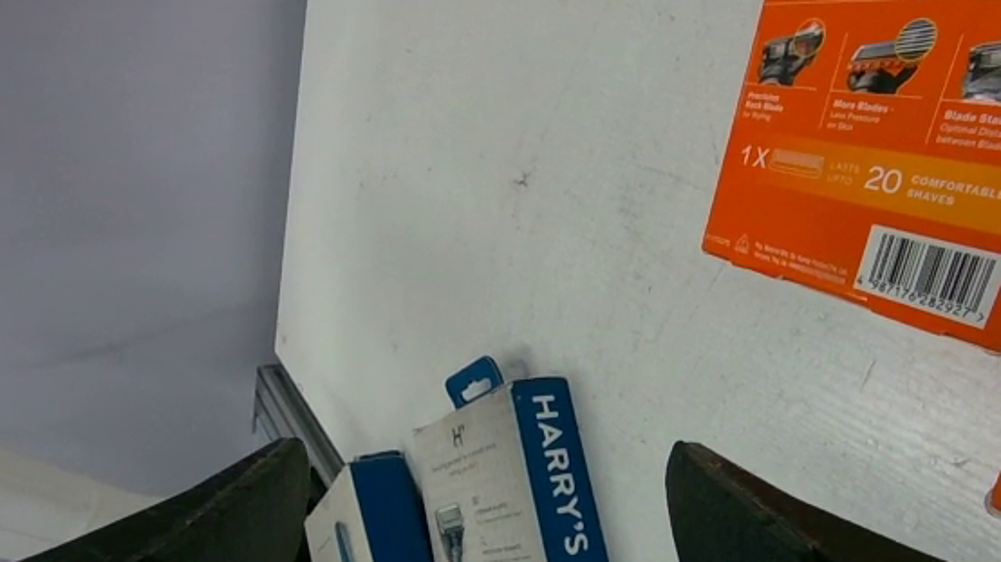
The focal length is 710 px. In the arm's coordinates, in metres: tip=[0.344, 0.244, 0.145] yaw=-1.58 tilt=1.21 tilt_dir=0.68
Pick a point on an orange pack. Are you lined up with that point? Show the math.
Orange pack: pixel (895, 177)
Where the gripper would land if lowered vertically: (860, 398)
Error right in the picture ≈ 0.022 m
Error up in the picture ≈ 0.063 m
Picture right, in the arm's axes = (cos(yaw), sin(yaw)) = (cos(-1.58), sin(-1.58)) = (-0.009, -1.000)
Picture up, in the arm's axes = (-sin(yaw), cos(yaw)) = (1.000, -0.009)
Move = error right * picture right + error up * picture up = 0.022 * (-0.009, -1.000) + 0.063 * (1.000, -0.009) = (0.063, -0.023) m
Target = tip + move = (0.344, 0.244) + (0.063, -0.023) = (0.407, 0.221) m
Length of the move = sqrt(0.063^2 + (-0.023)^2) = 0.067 m
Lined up (within 0.02 m)? 0.067 >= 0.02, so no
